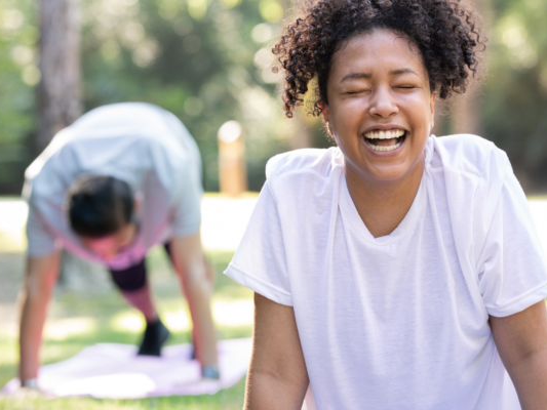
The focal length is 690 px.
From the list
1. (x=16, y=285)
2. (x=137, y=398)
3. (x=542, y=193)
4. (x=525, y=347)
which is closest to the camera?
(x=525, y=347)

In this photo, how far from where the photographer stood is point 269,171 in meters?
2.04

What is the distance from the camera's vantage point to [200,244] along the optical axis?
4.04m

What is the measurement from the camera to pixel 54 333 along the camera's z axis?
18.6 ft

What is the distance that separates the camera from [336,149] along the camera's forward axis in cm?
213

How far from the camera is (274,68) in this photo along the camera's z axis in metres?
2.16

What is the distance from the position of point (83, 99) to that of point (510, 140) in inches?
533

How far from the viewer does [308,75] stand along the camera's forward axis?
2.06m

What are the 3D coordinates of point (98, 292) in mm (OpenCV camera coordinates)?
(-1882, 941, 7313)

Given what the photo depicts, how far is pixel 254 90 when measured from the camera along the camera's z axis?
84.3 ft

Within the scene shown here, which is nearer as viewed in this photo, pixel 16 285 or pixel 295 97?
pixel 295 97

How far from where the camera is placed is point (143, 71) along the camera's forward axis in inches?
959

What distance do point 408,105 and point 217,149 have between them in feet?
73.9

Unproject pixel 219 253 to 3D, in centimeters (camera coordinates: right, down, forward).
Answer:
(-75, 67, 944)

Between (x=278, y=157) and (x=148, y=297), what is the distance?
2.76 meters

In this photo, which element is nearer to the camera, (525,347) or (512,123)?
(525,347)

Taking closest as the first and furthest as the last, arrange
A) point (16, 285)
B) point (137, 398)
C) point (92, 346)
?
1. point (137, 398)
2. point (92, 346)
3. point (16, 285)

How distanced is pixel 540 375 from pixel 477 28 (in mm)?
1031

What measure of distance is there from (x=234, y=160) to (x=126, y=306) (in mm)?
10727

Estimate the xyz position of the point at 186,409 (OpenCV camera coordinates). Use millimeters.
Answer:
(-403, 945, 3159)

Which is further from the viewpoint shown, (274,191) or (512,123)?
(512,123)

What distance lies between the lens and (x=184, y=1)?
24534mm

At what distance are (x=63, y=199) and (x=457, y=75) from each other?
2468mm
